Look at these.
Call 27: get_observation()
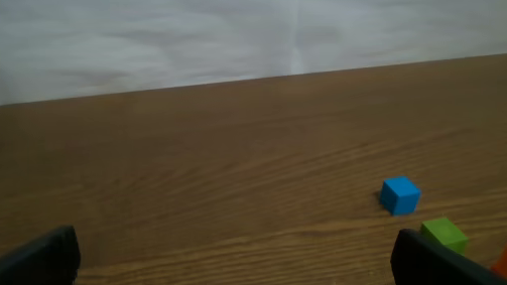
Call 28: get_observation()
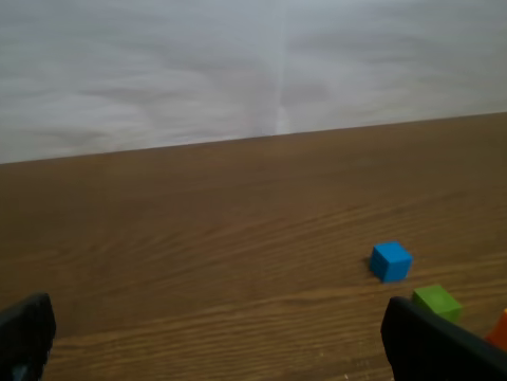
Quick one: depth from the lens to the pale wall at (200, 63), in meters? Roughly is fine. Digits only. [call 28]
0.58
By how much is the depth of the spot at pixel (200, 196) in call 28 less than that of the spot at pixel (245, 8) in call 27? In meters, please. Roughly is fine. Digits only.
0.10
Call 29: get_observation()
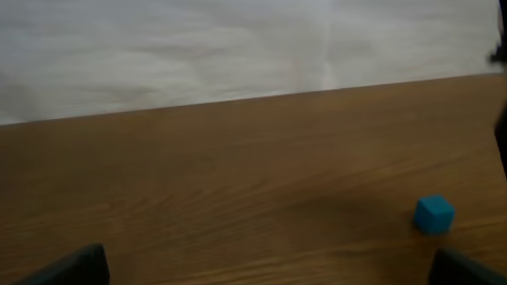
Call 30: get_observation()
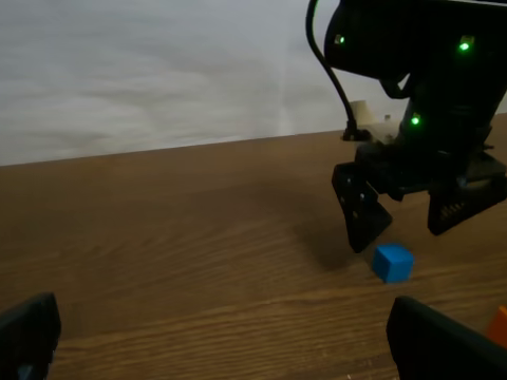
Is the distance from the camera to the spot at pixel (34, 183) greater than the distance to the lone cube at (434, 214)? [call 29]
yes
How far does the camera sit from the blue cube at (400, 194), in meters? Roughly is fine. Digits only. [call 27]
0.34
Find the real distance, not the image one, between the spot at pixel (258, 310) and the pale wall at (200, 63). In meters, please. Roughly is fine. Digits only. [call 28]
0.43
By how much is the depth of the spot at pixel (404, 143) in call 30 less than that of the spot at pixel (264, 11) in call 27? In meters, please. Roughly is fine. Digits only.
0.31
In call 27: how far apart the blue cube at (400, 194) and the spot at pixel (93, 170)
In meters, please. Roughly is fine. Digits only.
0.36
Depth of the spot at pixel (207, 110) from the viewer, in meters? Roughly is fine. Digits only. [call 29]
0.62
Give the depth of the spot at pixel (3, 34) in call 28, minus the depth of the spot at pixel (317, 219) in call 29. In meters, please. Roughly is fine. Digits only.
0.11
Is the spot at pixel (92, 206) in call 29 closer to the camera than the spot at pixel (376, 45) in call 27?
yes
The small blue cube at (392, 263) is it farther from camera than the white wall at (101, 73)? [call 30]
no
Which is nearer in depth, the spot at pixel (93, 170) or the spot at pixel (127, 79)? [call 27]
spot at pixel (93, 170)
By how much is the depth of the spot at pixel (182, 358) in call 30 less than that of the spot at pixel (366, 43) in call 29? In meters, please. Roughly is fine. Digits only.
0.38
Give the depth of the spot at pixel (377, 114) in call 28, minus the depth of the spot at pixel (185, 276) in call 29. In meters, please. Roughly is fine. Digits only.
0.44
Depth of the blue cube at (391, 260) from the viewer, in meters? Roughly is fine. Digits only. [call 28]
0.34
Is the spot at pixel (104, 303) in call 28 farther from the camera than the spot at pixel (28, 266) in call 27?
yes
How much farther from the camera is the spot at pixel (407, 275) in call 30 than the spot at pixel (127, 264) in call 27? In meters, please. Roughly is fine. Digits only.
0.06
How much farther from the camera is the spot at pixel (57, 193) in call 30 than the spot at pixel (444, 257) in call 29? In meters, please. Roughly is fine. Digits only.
0.39
